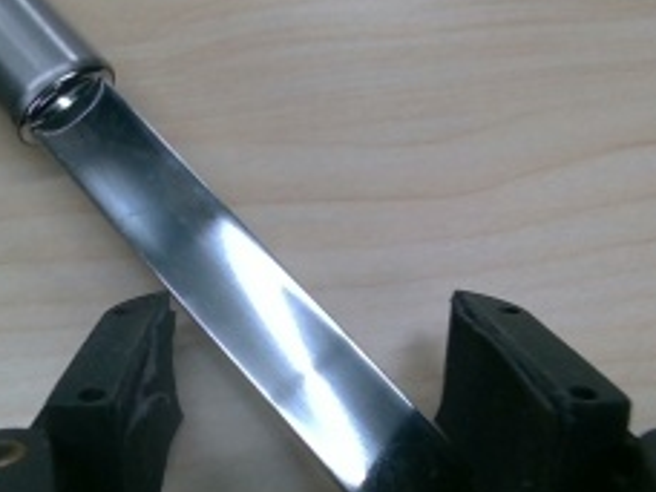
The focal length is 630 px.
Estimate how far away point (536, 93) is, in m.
0.13
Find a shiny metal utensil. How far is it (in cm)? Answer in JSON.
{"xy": [366, 433], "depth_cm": 8.7}
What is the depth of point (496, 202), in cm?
12.2
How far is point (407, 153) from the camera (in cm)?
12.5
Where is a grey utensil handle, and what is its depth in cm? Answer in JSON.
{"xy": [27, 53], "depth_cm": 11.5}
